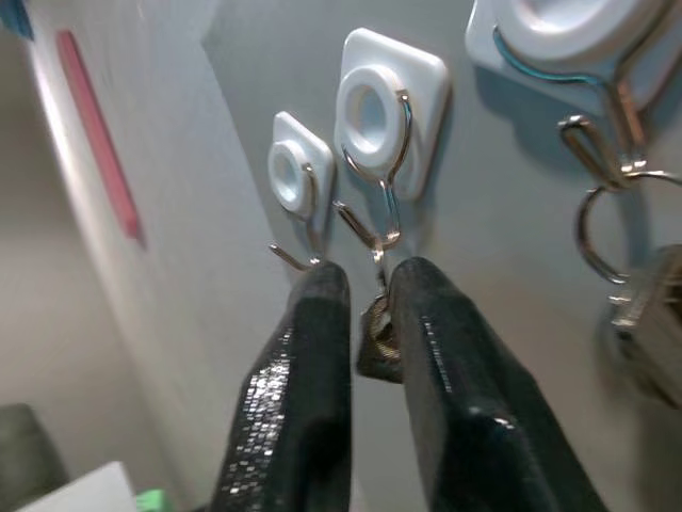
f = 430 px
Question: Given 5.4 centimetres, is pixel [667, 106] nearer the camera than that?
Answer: nope

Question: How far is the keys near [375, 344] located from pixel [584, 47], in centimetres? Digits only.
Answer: 7

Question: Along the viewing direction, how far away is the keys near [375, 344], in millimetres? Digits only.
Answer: 107

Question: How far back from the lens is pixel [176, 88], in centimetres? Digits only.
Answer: 30

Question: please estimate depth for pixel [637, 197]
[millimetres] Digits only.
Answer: 81

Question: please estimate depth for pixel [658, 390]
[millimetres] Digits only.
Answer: 72

